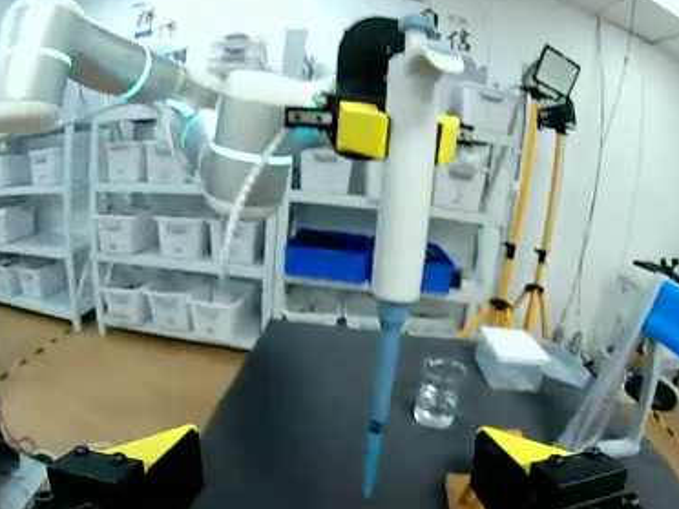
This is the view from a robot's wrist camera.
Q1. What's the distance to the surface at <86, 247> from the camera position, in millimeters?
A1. 2243mm

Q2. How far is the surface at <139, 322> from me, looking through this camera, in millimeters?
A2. 2083mm

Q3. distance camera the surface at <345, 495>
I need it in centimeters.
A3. 35.5cm

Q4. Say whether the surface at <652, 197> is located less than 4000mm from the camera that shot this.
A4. Yes

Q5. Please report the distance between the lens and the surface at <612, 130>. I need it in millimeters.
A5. 2181mm

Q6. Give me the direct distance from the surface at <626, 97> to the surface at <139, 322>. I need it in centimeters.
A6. 370.5cm

